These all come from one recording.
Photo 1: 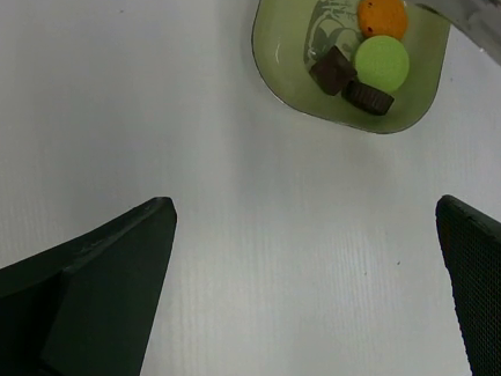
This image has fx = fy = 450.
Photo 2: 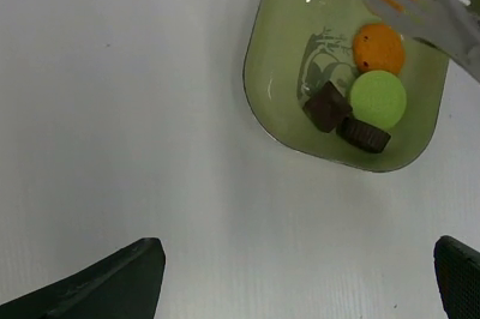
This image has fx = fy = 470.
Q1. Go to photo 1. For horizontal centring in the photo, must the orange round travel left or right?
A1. Left.

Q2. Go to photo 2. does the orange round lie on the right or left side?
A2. Right.

